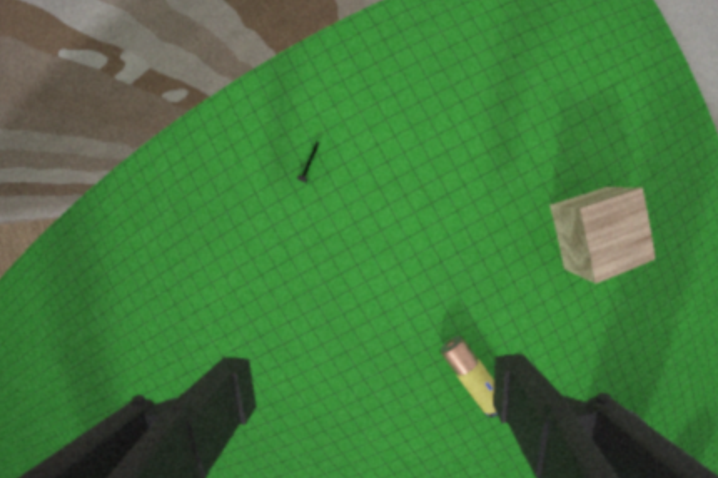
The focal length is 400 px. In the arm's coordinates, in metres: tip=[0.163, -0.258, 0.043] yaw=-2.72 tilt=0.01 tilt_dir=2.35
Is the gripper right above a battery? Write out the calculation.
Battery: pixel (470, 371)
Going straight down, the gripper lands at: (376, 334)
Offset right in the image ~ 0.047 m
Offset up in the image ~ -0.018 m
Image right, in the arm's axes = (cos(yaw), sin(yaw)) = (cos(-2.72), sin(-2.72)) = (-0.912, -0.409)
Image up, in the arm's axes = (-sin(yaw), cos(yaw)) = (0.409, -0.912)
Move = offset right * image right + offset up * image up = 0.047 * (-0.912, -0.409) + (-0.018) * (0.409, -0.912) = (-0.050, -0.003) m
New position = tip + move = (0.163, -0.258) + (-0.050, -0.003) = (0.113, -0.261) m
Distance to move = sqrt((-0.050)**2 + (-0.003)**2) = 0.050 m
Lined up (within 0.02 m)? 0.050 >= 0.02, so no
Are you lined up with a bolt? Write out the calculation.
Bolt: pixel (308, 166)
Going straight down, the gripper lands at: (376, 334)
Offset right in the image ~ -0.031 m
Offset up in the image ~ 0.087 m
Image right, in the arm's axes = (cos(yaw), sin(yaw)) = (cos(-2.72), sin(-2.72)) = (-0.912, -0.409)
Image up, in the arm's axes = (-sin(yaw), cos(yaw)) = (0.409, -0.912)
Move = offset right * image right + offset up * image up = -0.031 * (-0.912, -0.409) + 0.087 * (0.409, -0.912) = (0.064, -0.067) m
New position = tip + move = (0.163, -0.258) + (0.064, -0.067) = (0.227, -0.325) m
Distance to move = sqrt(0.064**2 + (-0.067)**2) = 0.093 m
Lined up (within 0.02 m)? 0.093 >= 0.02, so no
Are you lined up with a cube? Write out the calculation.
Cube: pixel (603, 233)
Going straight down, the gripper lands at: (376, 334)
Offset right in the image ~ 0.105 m
Offset up in the image ~ 0.054 m
Image right, in the arm's axes = (cos(yaw), sin(yaw)) = (cos(-2.72), sin(-2.72)) = (-0.912, -0.409)
Image up, in the arm's axes = (-sin(yaw), cos(yaw)) = (0.409, -0.912)
Move = offset right * image right + offset up * image up = 0.105 * (-0.912, -0.409) + 0.054 * (0.409, -0.912) = (-0.074, -0.092) m
New position = tip + move = (0.163, -0.258) + (-0.074, -0.092) = (0.089, -0.350) m
Distance to move = sqrt((-0.074)**2 + (-0.092)**2) = 0.118 m
Lined up (within 0.02 m)? 0.118 >= 0.02, so no
